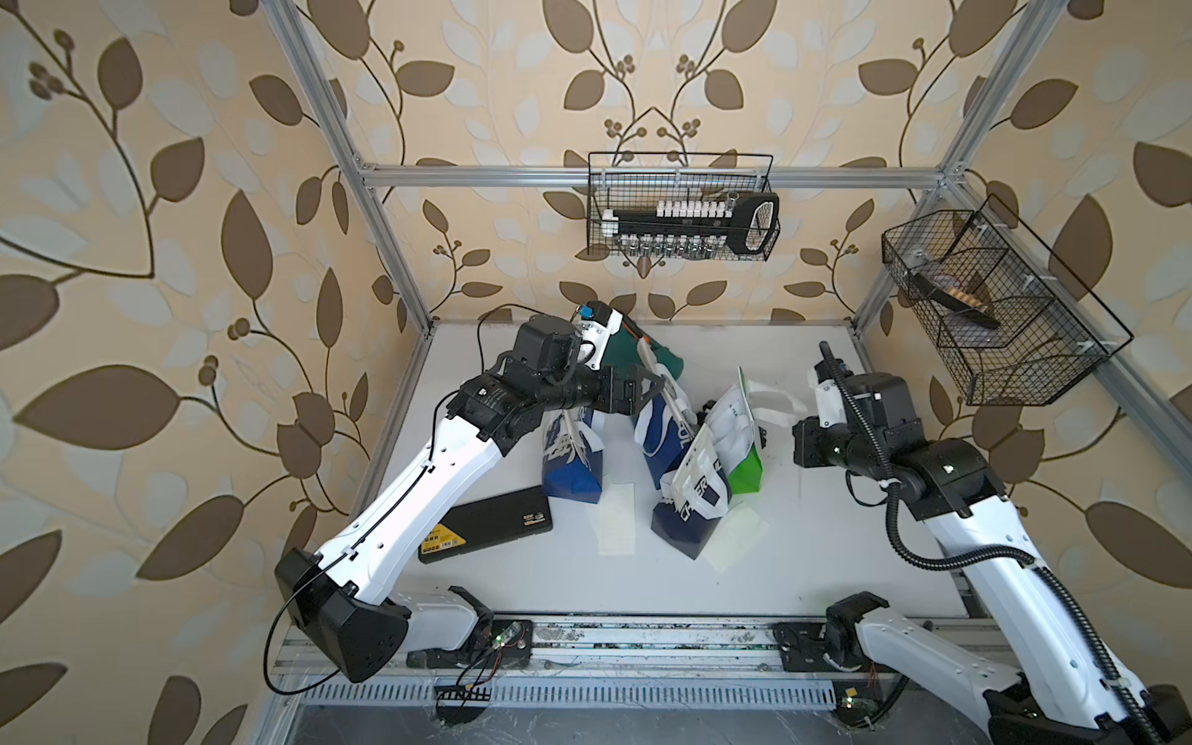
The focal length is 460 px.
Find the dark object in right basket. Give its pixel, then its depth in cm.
(953, 303), 75.6 cm
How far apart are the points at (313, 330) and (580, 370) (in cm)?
56.5
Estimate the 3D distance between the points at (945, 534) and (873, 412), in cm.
13.6
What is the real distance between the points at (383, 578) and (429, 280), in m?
0.898
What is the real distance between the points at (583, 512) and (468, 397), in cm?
49.5
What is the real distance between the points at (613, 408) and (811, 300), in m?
0.841
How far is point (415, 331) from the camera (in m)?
1.246
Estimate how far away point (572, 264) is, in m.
1.118
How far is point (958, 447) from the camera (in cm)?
46.7
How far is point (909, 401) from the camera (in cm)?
50.6
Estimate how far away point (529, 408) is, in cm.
50.4
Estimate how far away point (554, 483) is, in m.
0.830
